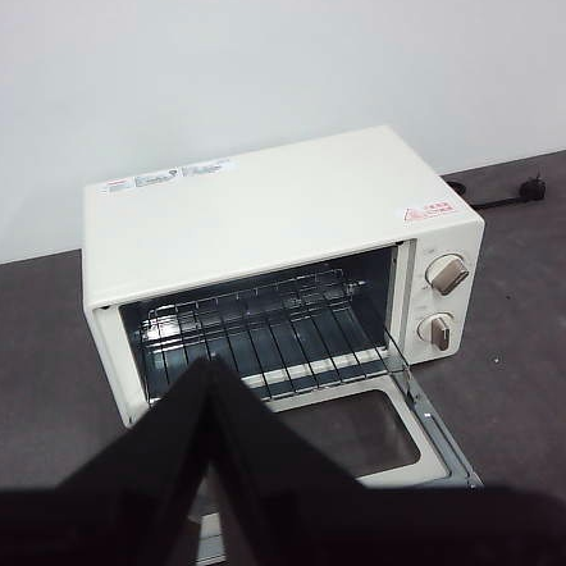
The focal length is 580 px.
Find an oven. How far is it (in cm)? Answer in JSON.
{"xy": [322, 309], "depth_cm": 68.1}
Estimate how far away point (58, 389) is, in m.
0.692
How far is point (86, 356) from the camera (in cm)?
72.8
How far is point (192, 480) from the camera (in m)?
0.100
